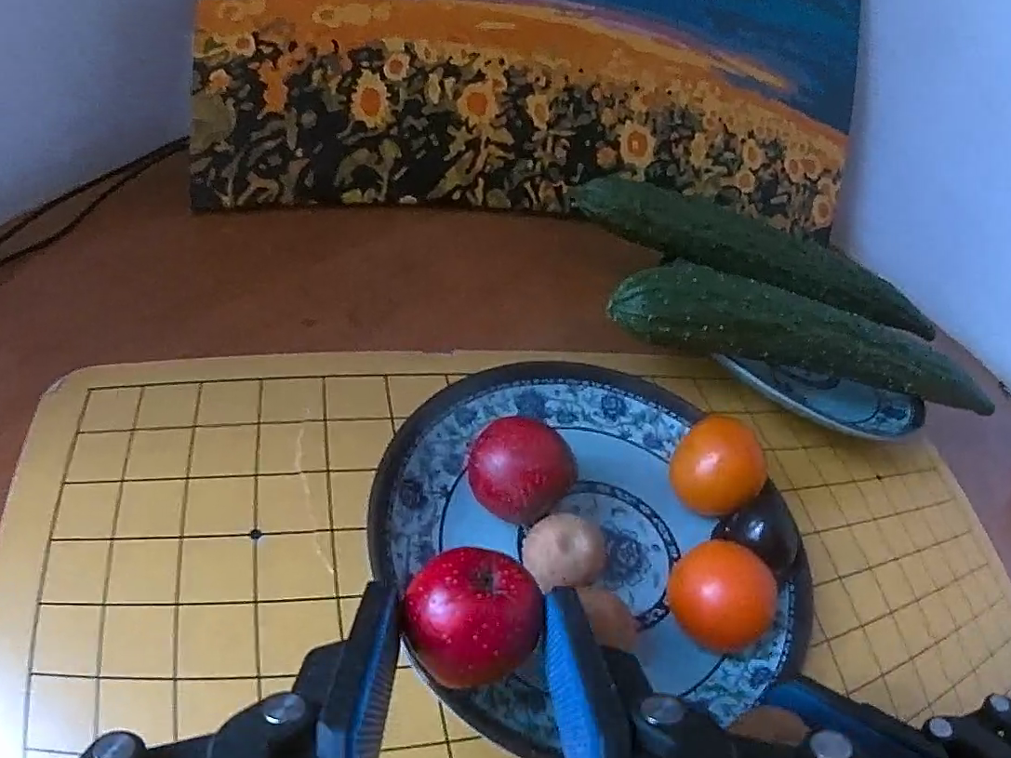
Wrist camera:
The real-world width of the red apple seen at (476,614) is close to 0.029 m.
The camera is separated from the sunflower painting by 0.256 m.
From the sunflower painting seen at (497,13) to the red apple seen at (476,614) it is 0.322 m.
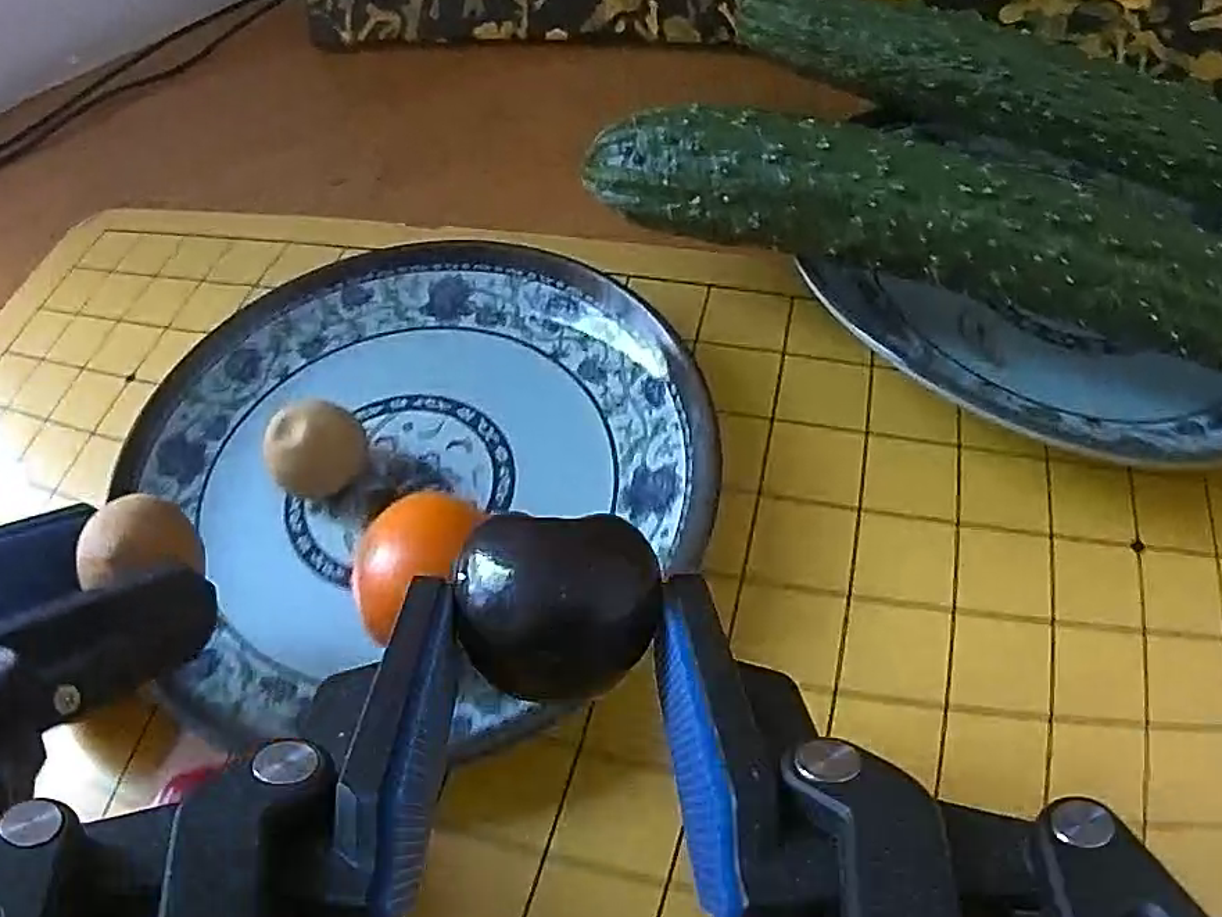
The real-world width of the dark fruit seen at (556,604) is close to 0.028 m.
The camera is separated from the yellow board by 0.158 m.
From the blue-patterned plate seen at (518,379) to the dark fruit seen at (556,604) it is 0.113 m.
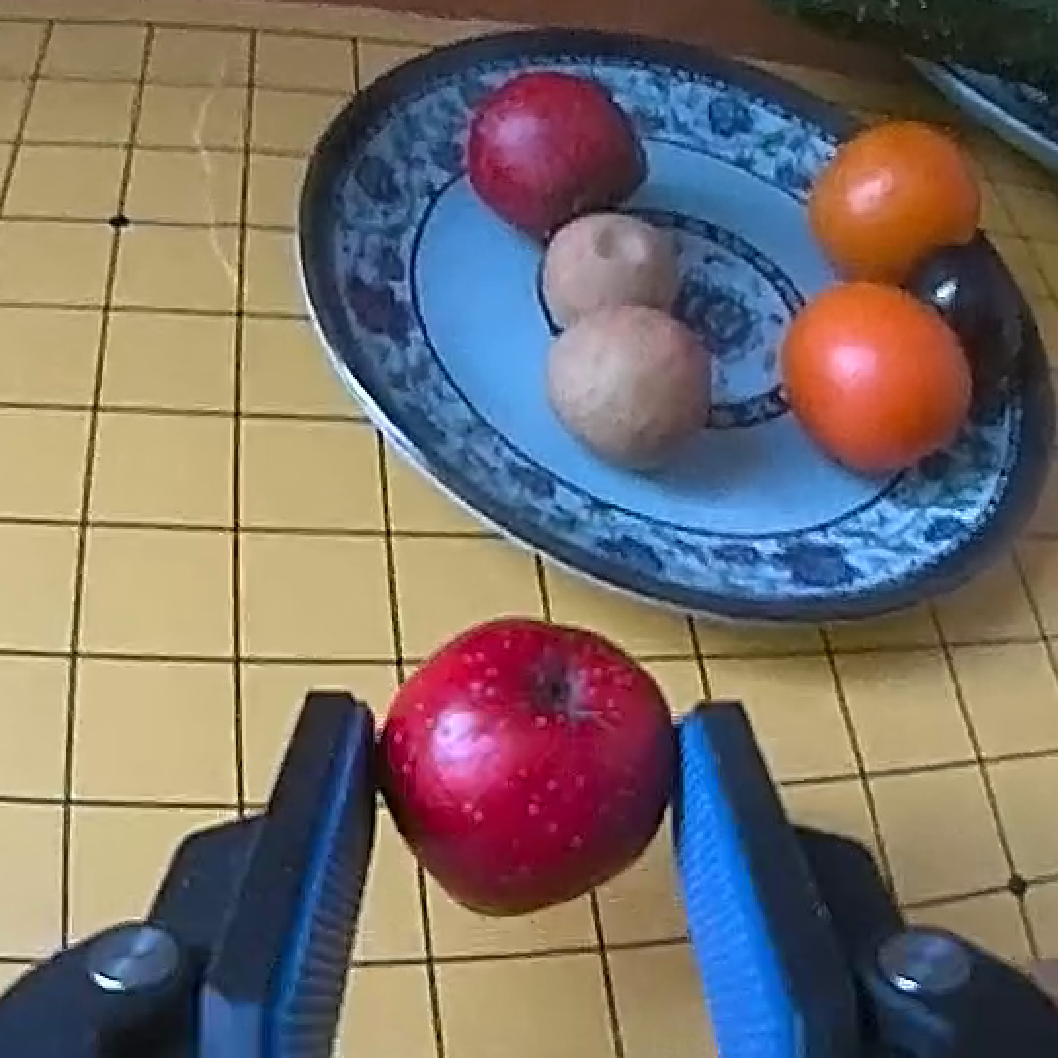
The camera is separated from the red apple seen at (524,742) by 0.108 m.
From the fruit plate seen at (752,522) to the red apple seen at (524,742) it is 0.097 m.
